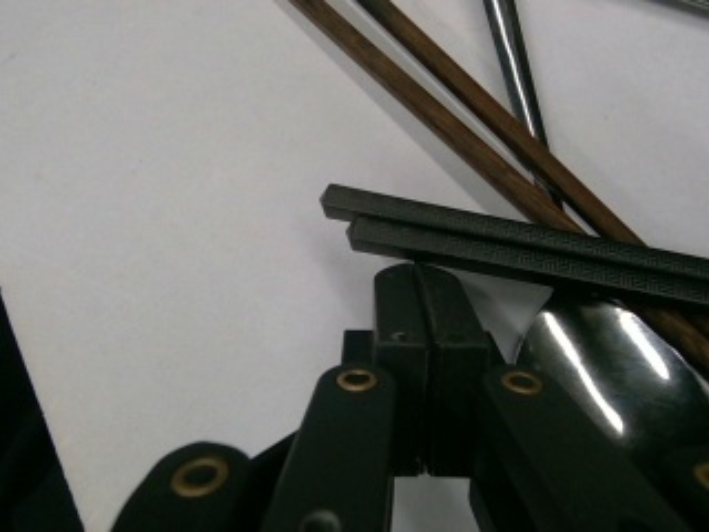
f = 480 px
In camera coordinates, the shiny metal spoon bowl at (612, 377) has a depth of 3.1 in.
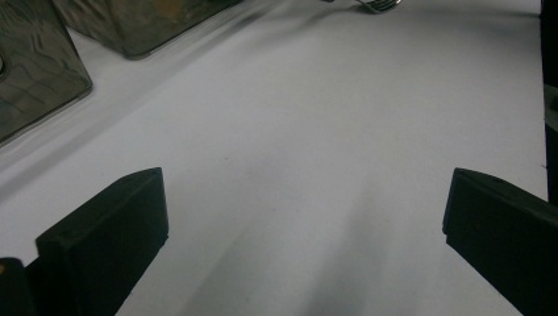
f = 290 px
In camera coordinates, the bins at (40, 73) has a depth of 5.8 in.
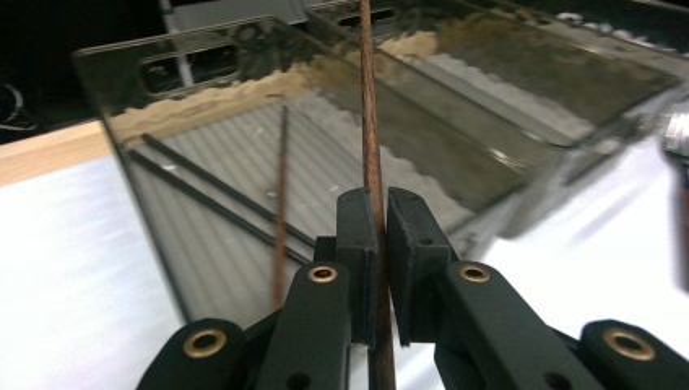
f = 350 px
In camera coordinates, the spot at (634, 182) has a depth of 11.0 in.
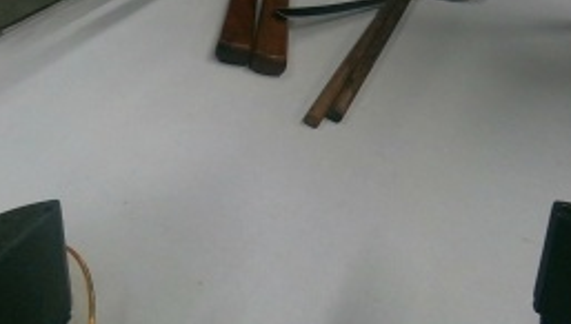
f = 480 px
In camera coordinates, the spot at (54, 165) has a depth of 6.6 in.
